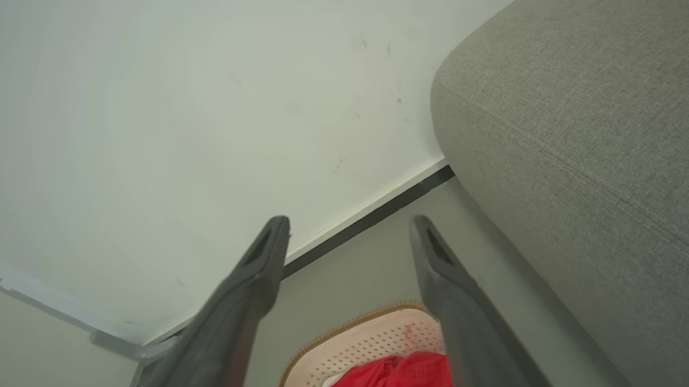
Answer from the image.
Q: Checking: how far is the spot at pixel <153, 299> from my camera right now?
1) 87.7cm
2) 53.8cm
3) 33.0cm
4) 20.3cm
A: 1) 87.7cm
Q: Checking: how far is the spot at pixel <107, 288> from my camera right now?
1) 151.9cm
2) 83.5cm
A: 2) 83.5cm
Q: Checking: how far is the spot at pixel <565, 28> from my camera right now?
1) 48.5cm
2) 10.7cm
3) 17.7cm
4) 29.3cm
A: 4) 29.3cm
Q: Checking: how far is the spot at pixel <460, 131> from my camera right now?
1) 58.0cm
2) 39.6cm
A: 2) 39.6cm
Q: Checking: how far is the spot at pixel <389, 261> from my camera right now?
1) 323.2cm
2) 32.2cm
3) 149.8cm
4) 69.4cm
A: 4) 69.4cm
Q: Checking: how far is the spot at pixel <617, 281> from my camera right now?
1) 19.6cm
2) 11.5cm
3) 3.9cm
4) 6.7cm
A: 1) 19.6cm
